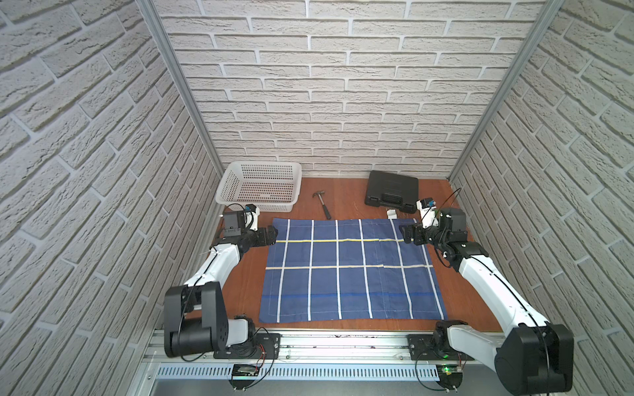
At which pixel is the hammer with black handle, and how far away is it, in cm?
(319, 193), 115.0 cm
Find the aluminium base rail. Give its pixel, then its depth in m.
(349, 351), 0.753 m
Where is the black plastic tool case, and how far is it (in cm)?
(386, 190), 112.2 cm
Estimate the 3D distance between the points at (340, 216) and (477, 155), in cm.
67.1
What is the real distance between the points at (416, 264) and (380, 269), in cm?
14.5
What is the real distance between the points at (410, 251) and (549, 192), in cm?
47.1
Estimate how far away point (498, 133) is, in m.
0.946
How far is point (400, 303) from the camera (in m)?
0.843
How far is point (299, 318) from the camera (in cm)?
80.9
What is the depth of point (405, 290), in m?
0.876
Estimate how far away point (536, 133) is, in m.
0.767
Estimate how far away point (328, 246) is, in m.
0.982
